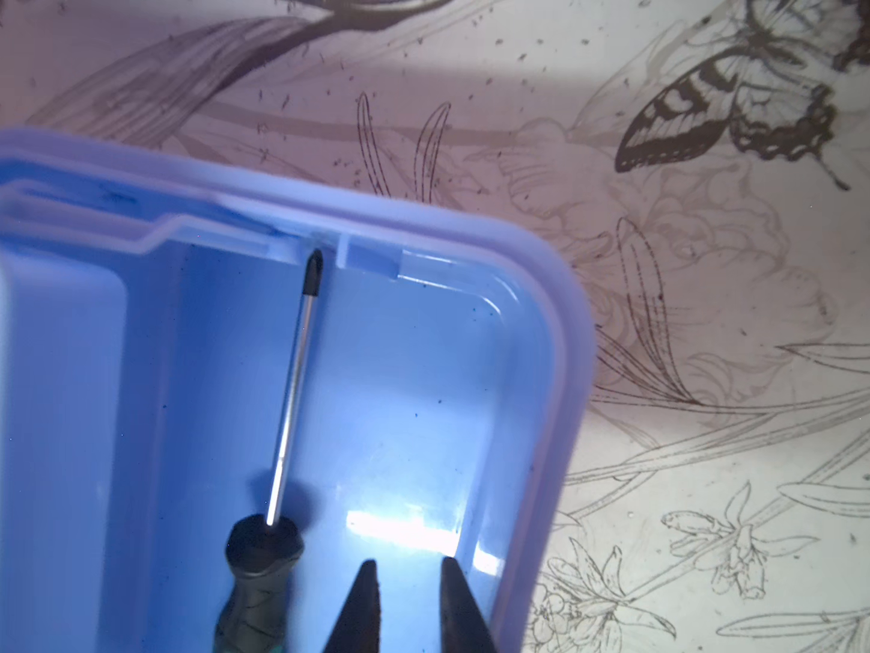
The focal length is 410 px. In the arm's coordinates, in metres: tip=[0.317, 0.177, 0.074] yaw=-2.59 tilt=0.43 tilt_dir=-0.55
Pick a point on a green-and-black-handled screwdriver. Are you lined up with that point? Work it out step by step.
Green-and-black-handled screwdriver: at (254, 599)
Spot straight below the gripper: (443, 483)
Offset right in the picture ≈ -0.067 m
Offset up in the picture ≈ -0.039 m
Picture right, in the arm's axes = (cos(yaw), sin(yaw)) = (cos(-2.59), sin(-2.59)) = (-0.852, -0.524)
Picture up, in the arm's axes = (-sin(yaw), cos(yaw)) = (0.524, -0.852)
Move = offset right · picture right + offset up · picture up = -0.067 · (-0.852, -0.524) + (-0.039) · (0.524, -0.852) = (0.037, 0.068) m
Target = tip + move = (0.317, 0.177) + (0.037, 0.068) = (0.354, 0.245) m
Distance to move = √(0.037² + 0.068²) = 0.077 m
Lined up (within 0.02 m)? 0.077 ≥ 0.02, so no
